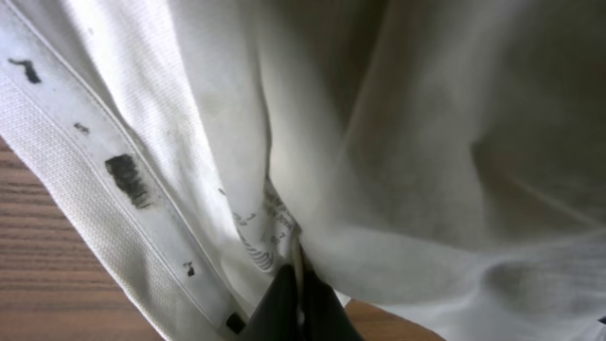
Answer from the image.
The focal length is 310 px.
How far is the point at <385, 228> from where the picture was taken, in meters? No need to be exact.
0.12 m

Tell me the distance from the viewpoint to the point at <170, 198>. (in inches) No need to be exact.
4 in

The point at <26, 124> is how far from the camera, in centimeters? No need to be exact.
9 cm

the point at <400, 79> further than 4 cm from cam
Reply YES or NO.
YES

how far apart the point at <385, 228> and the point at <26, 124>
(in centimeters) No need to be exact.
12 cm

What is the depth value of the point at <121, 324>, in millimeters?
185 mm

